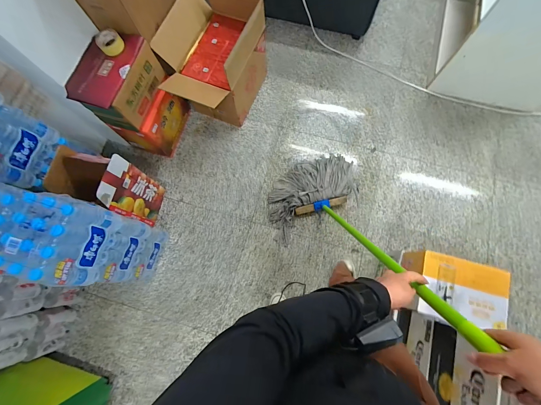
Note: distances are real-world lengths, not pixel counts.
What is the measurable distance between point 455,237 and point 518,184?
0.51m

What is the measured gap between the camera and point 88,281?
88.3 cm

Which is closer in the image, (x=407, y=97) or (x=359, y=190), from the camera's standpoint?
(x=359, y=190)

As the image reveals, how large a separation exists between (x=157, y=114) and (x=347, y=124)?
1.04m

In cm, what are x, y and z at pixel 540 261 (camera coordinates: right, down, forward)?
(140.5, 30.6, 135.3)

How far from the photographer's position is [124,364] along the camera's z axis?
4.131ft

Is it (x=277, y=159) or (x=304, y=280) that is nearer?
(x=304, y=280)

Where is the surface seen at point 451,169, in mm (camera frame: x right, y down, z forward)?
(1022, -185, 1474)

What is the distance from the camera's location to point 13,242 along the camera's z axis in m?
0.76

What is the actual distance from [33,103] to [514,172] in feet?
7.93

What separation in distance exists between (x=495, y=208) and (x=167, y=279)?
1803mm

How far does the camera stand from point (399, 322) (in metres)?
0.99

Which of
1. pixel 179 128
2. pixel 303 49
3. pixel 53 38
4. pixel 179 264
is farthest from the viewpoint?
pixel 303 49

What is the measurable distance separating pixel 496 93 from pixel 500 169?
42.5cm

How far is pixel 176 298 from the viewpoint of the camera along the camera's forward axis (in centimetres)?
135.4

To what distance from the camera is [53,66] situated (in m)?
1.03

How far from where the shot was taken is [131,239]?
41.94 inches

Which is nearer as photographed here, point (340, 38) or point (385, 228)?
point (385, 228)

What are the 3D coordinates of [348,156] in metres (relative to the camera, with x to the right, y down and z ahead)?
(0.449, -0.262, 1.497)

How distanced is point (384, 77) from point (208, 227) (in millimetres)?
1415

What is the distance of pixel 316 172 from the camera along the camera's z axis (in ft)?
4.76

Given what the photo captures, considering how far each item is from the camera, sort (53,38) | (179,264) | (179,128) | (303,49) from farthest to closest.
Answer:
(303,49)
(179,128)
(179,264)
(53,38)

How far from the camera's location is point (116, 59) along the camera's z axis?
3.591 feet
